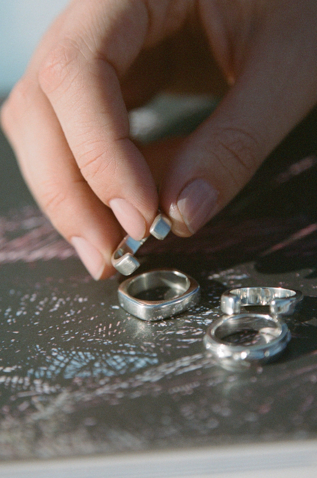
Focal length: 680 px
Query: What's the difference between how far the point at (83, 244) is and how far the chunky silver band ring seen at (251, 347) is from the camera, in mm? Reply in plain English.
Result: The range offset of the point at (83, 244) beyond the chunky silver band ring seen at (251, 347) is 67 millimetres.
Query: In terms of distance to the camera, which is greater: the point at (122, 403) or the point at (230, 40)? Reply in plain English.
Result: Between the point at (122, 403) and the point at (230, 40), the more distant from the lens is the point at (230, 40).
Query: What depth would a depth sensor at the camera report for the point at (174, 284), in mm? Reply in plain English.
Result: Seen from the camera, the point at (174, 284) lies at a depth of 210 millimetres.
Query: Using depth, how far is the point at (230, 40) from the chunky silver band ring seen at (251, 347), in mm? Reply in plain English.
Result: The Euclidean distance from the point at (230, 40) to the chunky silver band ring seen at (251, 347) measures 124 millimetres.
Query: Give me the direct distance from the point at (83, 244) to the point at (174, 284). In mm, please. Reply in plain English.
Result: A straight line from the point at (83, 244) to the point at (174, 284) would be 38 millimetres long.
